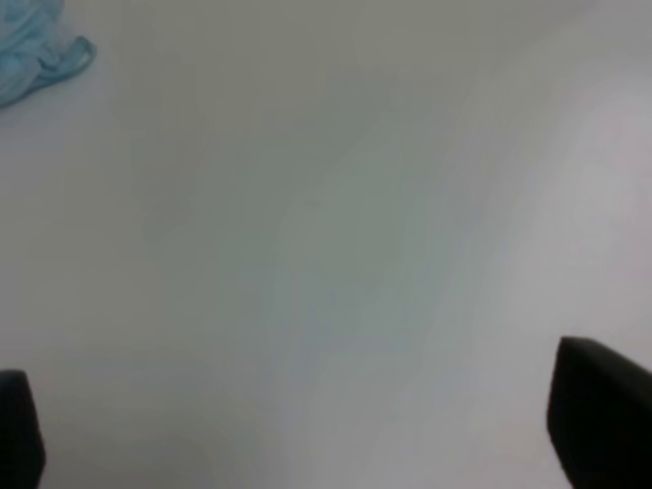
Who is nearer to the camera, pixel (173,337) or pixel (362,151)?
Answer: pixel (173,337)
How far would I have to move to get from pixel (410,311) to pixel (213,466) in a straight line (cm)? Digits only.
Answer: 14.8
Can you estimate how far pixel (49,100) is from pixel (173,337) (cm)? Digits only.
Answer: 23.6
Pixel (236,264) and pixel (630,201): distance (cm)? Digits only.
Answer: 27.5
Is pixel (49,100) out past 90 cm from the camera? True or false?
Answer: False.
